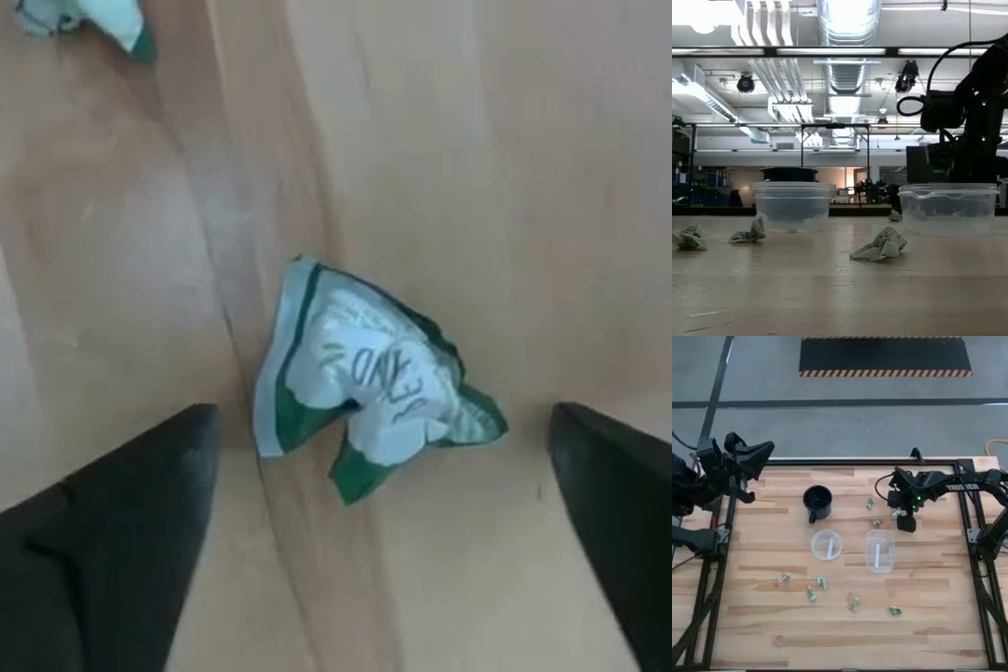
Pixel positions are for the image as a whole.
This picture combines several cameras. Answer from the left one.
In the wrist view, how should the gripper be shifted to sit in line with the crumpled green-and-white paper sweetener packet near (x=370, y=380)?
6 mm left, 15 mm up
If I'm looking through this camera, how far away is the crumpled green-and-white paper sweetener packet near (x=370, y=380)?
98 mm
